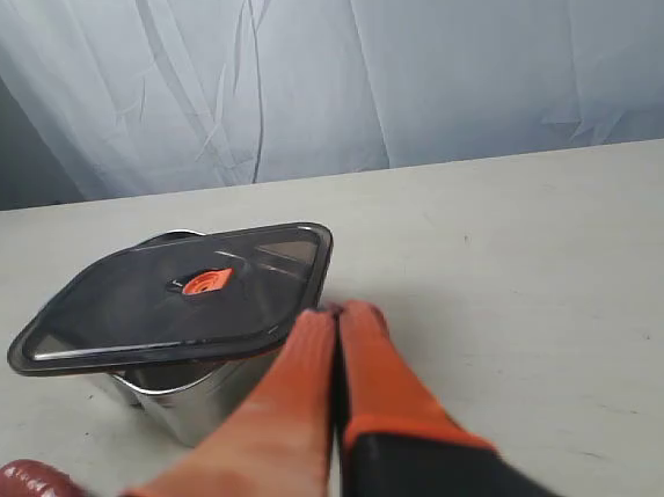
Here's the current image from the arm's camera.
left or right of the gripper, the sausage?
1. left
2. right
1
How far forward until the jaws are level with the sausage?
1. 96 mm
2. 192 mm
2
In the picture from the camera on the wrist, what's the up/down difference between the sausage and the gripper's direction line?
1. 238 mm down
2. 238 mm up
1
